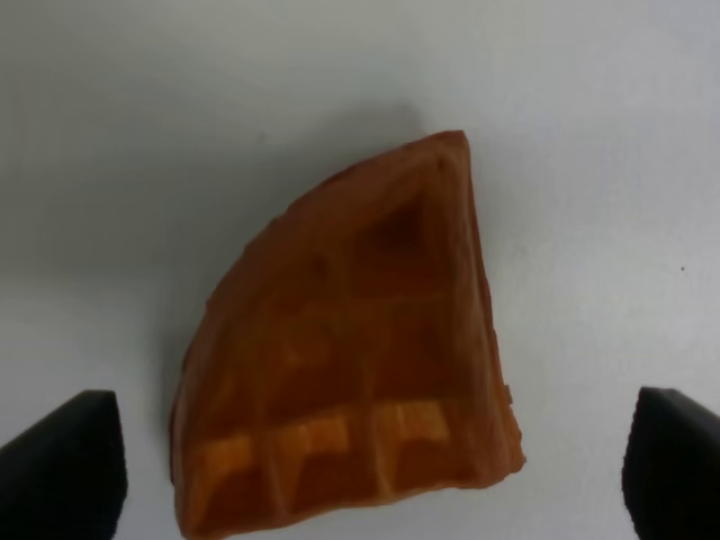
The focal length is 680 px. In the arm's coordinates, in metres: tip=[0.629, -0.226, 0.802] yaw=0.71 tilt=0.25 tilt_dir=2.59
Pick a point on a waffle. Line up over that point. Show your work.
Waffle: pixel (341, 385)
Spot straight below the gripper: (379, 394)
Error right in the image ≈ -0.009 m
Error up in the image ≈ 0.002 m
Image right, in the arm's axes = (cos(yaw), sin(yaw)) = (cos(0.71), sin(0.71)) = (0.758, 0.652)
Image up, in the arm's axes = (-sin(yaw), cos(yaw)) = (-0.652, 0.758)
Move = error right × image right + error up × image up = -0.009 × (0.758, 0.652) + 0.002 × (-0.652, 0.758) = (-0.008, -0.004) m
Target = tip + move = (0.629, -0.226) + (-0.008, -0.004) = (0.621, -0.230) m
Length of the move = √((-0.008)² + (-0.004)²) = 0.009 m
Lined up already (within 0.02 m)? 0.009 < 0.02, so yes
